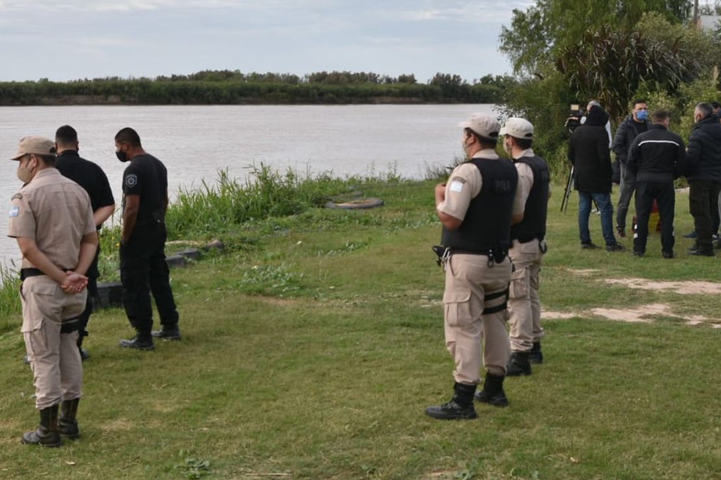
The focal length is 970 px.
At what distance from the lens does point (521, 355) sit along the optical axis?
706 cm

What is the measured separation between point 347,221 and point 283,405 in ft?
35.3

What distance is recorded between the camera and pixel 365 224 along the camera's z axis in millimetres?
16813

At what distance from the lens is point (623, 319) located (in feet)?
29.4

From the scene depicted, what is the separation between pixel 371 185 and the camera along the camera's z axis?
25224 millimetres

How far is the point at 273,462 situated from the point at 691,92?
2230 cm

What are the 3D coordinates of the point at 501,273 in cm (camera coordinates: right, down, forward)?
(85, 21, 592)

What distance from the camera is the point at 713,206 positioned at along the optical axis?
494 inches

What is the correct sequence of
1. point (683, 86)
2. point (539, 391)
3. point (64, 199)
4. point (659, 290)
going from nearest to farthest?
point (64, 199) → point (539, 391) → point (659, 290) → point (683, 86)

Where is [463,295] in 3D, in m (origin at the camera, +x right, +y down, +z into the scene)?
(0.62, 0.33, 5.85)

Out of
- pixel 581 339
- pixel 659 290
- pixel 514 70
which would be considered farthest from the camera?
pixel 514 70

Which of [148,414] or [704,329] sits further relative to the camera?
[704,329]

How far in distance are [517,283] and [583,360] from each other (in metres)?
0.92

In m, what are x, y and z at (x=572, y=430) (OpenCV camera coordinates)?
(1.26, 1.13, 5.84)

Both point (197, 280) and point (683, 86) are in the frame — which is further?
point (683, 86)

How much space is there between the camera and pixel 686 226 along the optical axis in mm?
14535

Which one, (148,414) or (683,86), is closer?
(148,414)

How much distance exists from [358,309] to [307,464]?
14.0 ft

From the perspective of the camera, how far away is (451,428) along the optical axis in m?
5.84

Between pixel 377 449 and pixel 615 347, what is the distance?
3065 millimetres

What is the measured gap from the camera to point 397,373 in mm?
7115

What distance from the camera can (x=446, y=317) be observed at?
19.6 ft

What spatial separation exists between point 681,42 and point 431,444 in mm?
26832
